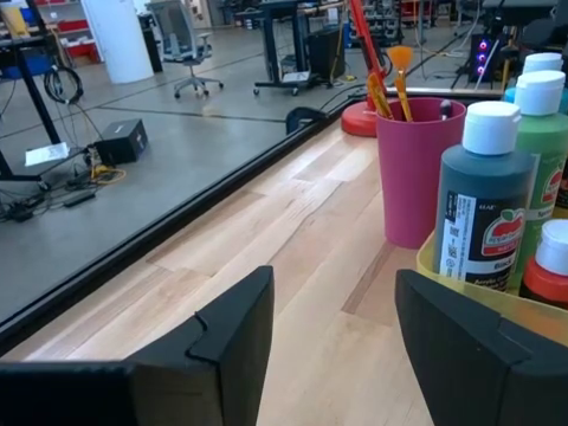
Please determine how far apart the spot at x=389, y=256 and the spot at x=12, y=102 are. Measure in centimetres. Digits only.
469.7
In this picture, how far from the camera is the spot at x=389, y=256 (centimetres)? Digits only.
36.0
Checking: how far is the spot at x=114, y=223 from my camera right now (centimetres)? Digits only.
204.2
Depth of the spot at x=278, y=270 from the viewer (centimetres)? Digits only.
36.5
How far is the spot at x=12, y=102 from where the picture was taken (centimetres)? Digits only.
393.8
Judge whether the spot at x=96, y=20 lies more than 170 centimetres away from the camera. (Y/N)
Y
